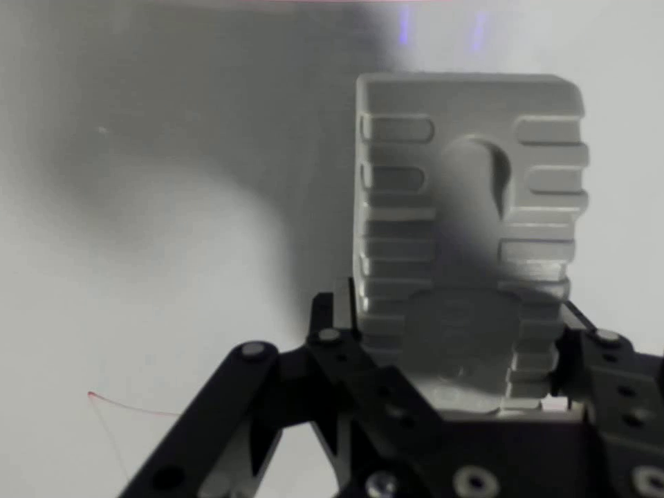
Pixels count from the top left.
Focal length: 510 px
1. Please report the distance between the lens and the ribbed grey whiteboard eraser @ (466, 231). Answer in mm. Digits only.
122
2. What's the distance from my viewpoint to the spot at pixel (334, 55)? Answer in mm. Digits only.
215
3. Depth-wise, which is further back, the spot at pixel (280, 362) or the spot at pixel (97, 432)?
spot at pixel (97, 432)
